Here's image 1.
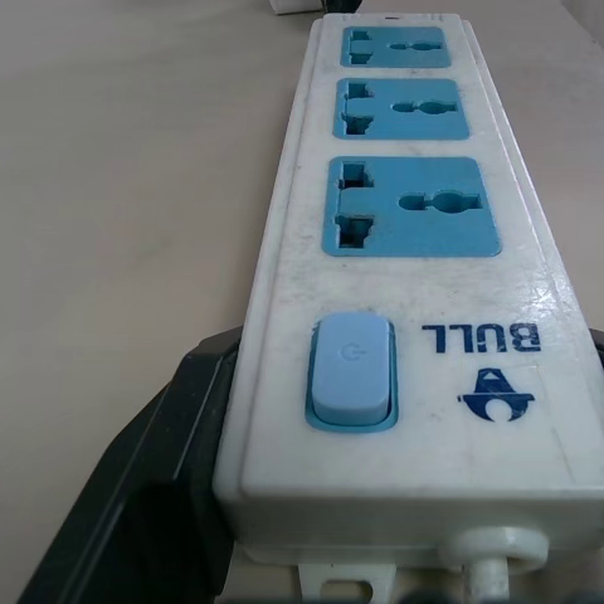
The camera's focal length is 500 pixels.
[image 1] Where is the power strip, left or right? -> Right.
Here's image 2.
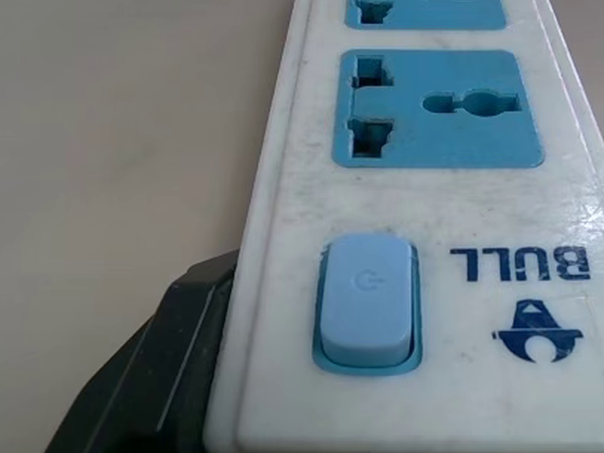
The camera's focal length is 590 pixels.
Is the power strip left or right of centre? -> Right.
